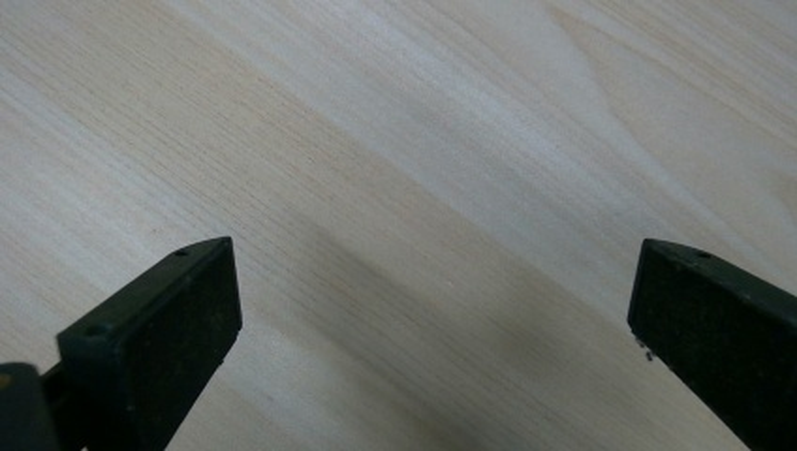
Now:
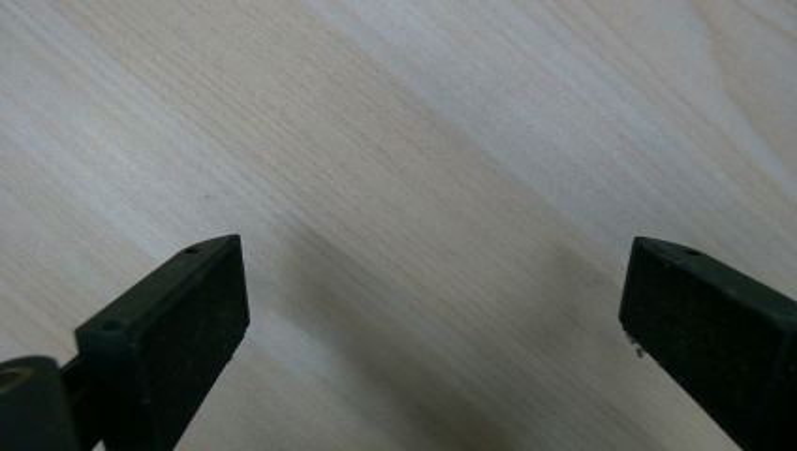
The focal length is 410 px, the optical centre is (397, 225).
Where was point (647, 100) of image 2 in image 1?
[543, 121]
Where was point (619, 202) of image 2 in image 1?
[527, 212]
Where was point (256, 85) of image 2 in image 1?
[197, 128]
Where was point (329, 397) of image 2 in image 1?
[274, 414]
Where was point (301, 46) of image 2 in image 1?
[236, 92]
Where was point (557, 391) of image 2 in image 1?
[487, 392]
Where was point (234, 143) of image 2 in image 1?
[177, 181]
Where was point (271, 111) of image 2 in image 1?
[211, 151]
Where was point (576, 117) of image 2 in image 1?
[482, 140]
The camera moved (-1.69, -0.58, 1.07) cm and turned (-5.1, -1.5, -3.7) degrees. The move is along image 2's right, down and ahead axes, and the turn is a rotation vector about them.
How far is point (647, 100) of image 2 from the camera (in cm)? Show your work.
In image 1: (543, 121)
Lens distortion: small
Corrected for the turn = (543, 121) rotated by (5.1, 1.5, 3.7) degrees = (567, 90)
Shift in x = 567 − 647 = -80 px
Pixels from centre = 567 − 397 = 170 px
Depth = (focal length × move right − pixels from centre × move ahead) ÷ shift = (410 × (-1.69) − 170 × 1.07) ÷ (-80) = (-692.9 − 181.9) ÷ (-80) = -874.8 ÷ (-80) = 10.9 cm
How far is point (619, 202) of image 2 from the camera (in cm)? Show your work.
In image 1: (527, 212)
Lens distortion: small
Corrected for the turn = (527, 212) rotated by (5.1, 1.5, 3.7) degrees = (541, 184)
Shift in x = 541 − 619 = -78 px
Pixels from centre = 541 − 397 = 144 px
Depth = (focal length × move right − pixels from centre × move ahead) ÷ shift = (410 × (-1.69) − 144 × 1.07) ÷ (-78) = (-692.9 − 154.08) ÷ (-78) = -846.98 ÷ (-78) = 10.9 cm
